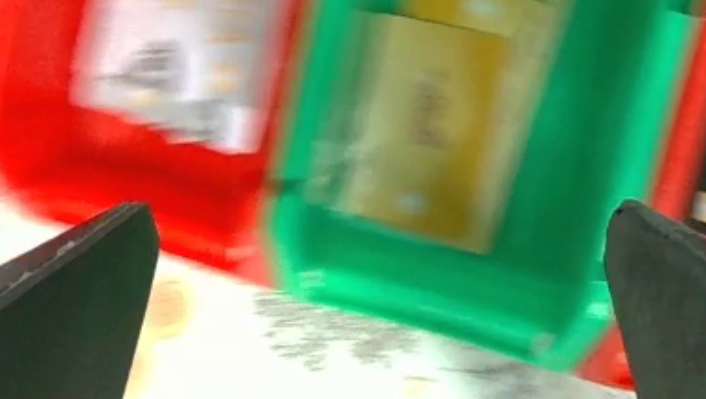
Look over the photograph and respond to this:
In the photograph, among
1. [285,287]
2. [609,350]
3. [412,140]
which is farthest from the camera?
[412,140]

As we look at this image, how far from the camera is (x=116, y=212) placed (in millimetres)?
137

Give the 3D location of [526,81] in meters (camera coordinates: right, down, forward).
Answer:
(0.071, -0.048, 0.320)

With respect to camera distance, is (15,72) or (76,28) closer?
(15,72)

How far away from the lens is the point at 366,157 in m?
0.337

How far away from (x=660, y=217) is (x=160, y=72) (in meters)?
0.262

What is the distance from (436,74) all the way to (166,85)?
11.7 cm

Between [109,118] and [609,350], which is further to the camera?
[109,118]

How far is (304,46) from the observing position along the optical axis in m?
0.267

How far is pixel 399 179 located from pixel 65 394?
0.235m

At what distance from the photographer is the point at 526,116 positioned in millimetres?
325

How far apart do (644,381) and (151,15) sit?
0.277 metres

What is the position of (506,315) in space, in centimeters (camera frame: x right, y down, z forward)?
(5.8, 4.3, 30.4)

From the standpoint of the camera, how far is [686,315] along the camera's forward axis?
0.109m

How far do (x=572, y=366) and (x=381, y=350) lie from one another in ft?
0.314

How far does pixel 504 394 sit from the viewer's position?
0.358 meters

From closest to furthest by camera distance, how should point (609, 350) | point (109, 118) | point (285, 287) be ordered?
point (609, 350) → point (285, 287) → point (109, 118)

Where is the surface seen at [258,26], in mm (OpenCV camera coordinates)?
(-39, -73, 330)

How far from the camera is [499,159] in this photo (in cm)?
32.7

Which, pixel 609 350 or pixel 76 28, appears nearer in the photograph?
pixel 609 350

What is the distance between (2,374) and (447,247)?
0.253m

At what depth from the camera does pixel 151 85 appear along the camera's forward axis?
34.6 centimetres

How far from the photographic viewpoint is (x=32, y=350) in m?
0.102
